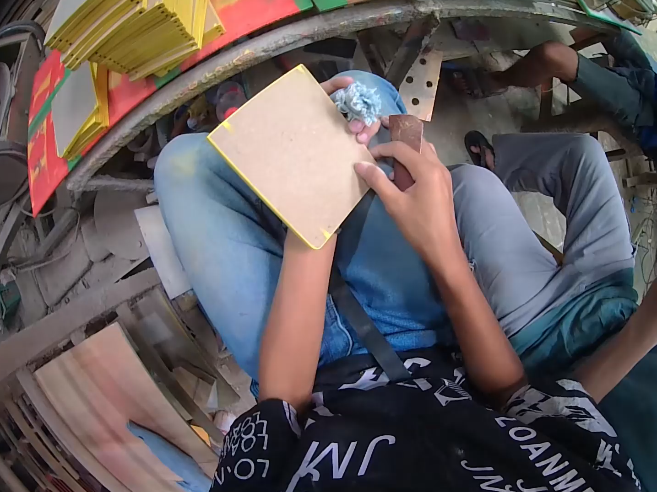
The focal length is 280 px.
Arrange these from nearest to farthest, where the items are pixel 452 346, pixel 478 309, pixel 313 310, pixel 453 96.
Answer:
pixel 478 309 < pixel 313 310 < pixel 452 346 < pixel 453 96

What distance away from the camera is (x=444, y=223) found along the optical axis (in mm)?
233

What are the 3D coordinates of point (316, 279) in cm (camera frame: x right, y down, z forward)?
(-1.3, 3.4, 29.1)

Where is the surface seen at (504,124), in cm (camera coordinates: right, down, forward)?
(67.6, -49.3, 87.8)

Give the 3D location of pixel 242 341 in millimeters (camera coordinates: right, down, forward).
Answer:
(-108, 115, 322)

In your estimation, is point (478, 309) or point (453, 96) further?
point (453, 96)

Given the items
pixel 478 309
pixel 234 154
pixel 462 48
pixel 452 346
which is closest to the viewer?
pixel 234 154

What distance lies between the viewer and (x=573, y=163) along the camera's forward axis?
1.413 ft

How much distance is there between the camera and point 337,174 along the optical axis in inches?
10.08

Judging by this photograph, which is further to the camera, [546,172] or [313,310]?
[546,172]

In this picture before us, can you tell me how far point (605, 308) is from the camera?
1.042 feet

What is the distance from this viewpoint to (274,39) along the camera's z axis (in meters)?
0.301

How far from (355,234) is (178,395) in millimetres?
520

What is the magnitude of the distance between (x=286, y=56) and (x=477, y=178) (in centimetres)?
51.2

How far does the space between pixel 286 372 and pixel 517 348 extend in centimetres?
40.0

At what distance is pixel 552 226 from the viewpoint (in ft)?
3.135

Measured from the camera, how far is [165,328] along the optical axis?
0.600m

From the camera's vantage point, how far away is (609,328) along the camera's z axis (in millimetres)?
291

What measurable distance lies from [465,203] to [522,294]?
0.190 metres

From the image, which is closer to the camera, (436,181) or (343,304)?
(436,181)

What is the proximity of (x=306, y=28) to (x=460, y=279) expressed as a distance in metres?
0.370

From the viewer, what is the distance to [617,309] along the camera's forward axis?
30.5cm

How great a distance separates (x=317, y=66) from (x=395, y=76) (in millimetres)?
185
